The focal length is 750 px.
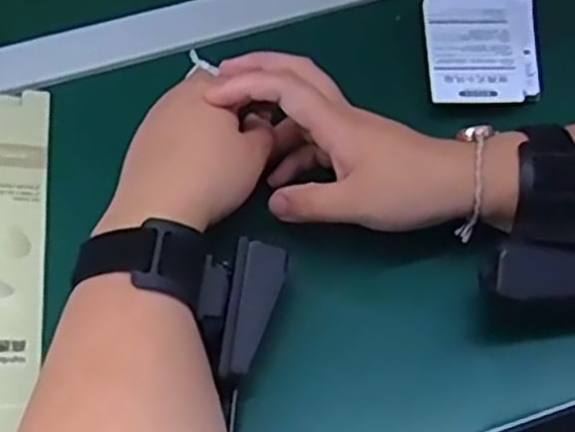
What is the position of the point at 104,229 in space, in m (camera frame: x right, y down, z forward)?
(-0.086, 0.006, 0.361)

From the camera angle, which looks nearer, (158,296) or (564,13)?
(158,296)

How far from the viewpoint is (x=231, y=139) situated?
0.382 m

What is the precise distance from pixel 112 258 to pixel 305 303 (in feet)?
0.371

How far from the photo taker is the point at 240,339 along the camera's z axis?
36.9 centimetres

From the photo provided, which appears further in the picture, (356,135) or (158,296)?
(356,135)

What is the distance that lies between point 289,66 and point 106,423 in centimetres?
20.6

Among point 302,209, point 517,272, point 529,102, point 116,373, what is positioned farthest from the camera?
point 529,102

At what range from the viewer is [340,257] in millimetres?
413

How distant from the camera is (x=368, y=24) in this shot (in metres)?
0.505

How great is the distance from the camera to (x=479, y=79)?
17.83 inches

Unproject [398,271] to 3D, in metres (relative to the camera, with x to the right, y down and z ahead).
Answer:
(0.061, 0.030, 0.409)

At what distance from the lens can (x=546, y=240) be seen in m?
0.361

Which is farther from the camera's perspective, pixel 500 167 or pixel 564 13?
pixel 564 13

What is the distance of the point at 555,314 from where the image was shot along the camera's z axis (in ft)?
1.192

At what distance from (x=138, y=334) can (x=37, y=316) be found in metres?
0.113

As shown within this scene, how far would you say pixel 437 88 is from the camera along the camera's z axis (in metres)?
0.455

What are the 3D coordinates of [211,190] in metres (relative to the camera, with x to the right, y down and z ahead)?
(-0.036, -0.013, 0.369)

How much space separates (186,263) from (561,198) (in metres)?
0.181

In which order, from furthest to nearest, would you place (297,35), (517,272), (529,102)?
(297,35)
(529,102)
(517,272)

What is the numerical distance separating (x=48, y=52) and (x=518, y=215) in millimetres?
337

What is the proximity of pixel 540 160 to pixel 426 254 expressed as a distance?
8.2 centimetres

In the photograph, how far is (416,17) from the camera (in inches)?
19.40
